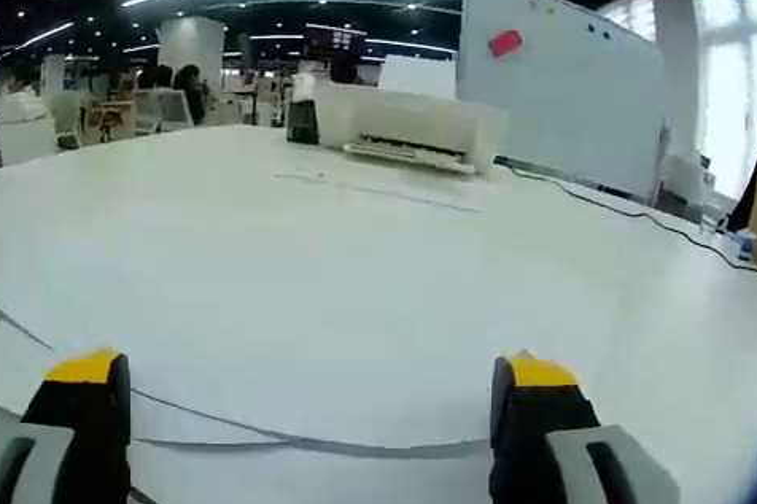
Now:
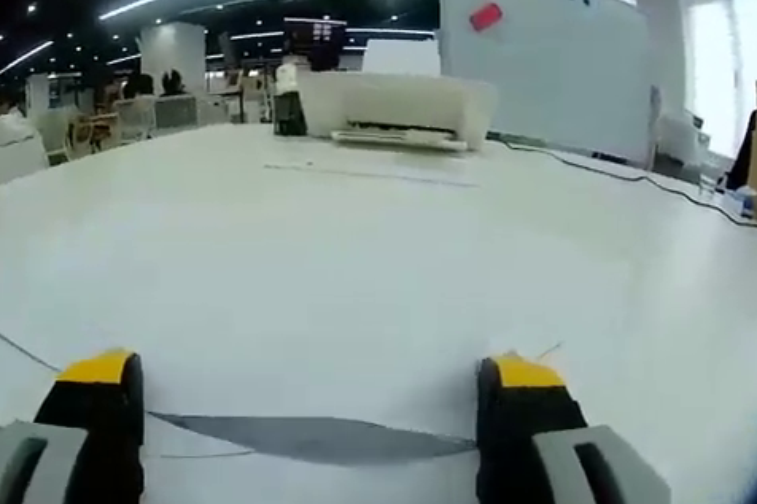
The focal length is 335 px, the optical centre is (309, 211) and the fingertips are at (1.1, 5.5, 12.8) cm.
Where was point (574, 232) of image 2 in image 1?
[572, 266]
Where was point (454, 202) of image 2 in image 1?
[457, 227]
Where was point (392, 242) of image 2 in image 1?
[395, 262]
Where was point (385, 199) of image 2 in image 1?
[392, 218]
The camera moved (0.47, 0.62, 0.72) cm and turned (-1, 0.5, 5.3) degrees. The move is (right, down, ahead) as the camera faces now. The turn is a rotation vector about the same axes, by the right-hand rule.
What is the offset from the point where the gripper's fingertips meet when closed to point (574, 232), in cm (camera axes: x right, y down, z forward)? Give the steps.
Match in image 1: (572, 266)
Lens distortion: too large to triangulate
Depth ≈ 23.6 cm
Right of the camera ≈ 24.3 cm
Down from the camera ≈ 1.9 cm
From the fingertips = (right, down, depth) − fingertips = (24.3, 1.9, 23.6) − (1.1, 5.5, 12.8) = (23.2, -3.6, 10.8) cm
Between the fingers? no
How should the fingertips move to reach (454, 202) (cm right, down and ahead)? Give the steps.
Match in image 1: (457, 227)
Lens distortion: small
Without the rotation = (457, 227) rotated by (1, -0.5, -5.3) degrees = (454, 208)
Disparity in y = 208 − 202 = 6 px, too small to triangulate
Depth ≈ 31.1 cm
Right of the camera ≈ 14.3 cm
Down from the camera ≈ -0.9 cm
From the fingertips = (right, down, depth) − fingertips = (14.3, -0.9, 31.1) − (1.1, 5.5, 12.8) = (13.2, -6.4, 18.3) cm
Between the fingers? no
